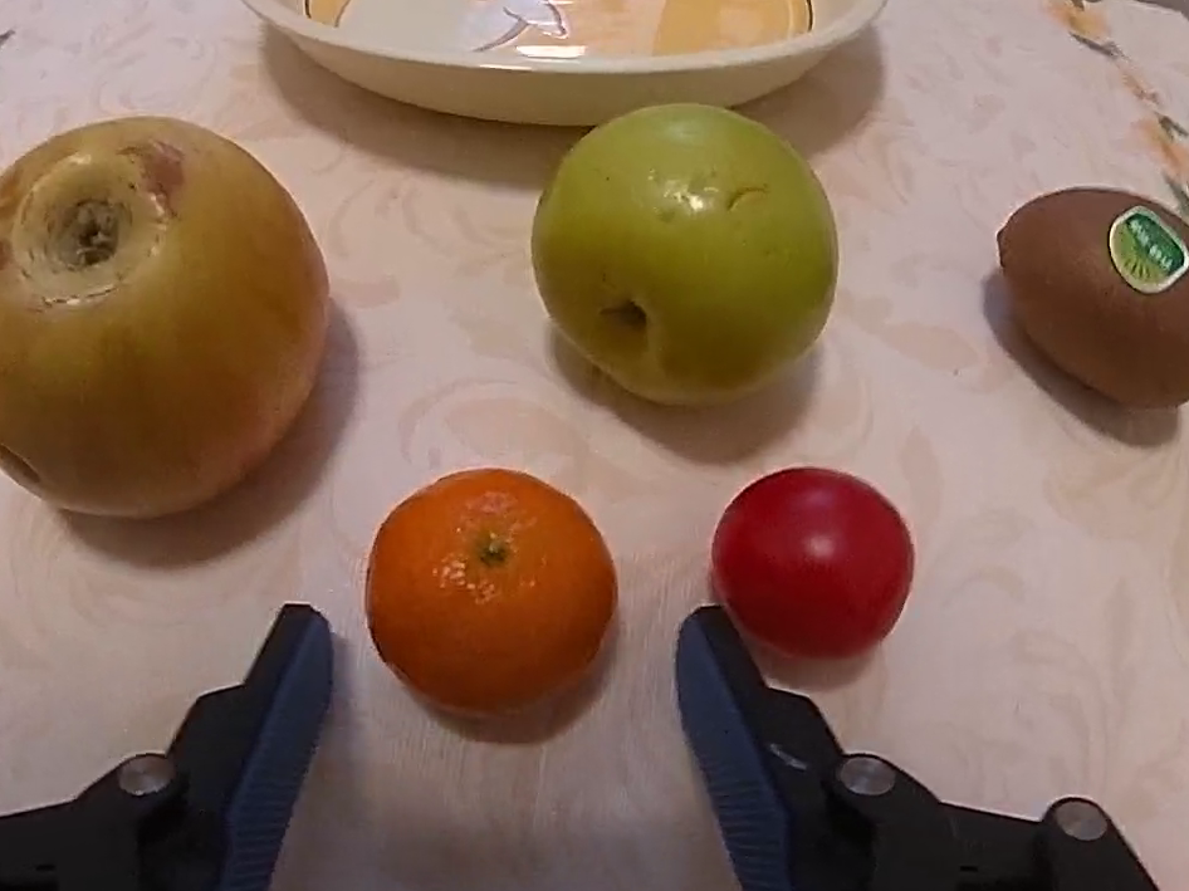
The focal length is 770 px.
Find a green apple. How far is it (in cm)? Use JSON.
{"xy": [683, 233], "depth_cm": 11.1}
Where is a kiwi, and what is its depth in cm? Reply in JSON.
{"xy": [1115, 284], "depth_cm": 11.9}
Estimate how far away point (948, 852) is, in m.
0.061
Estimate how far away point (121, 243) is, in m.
0.102
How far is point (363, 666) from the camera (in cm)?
12.4
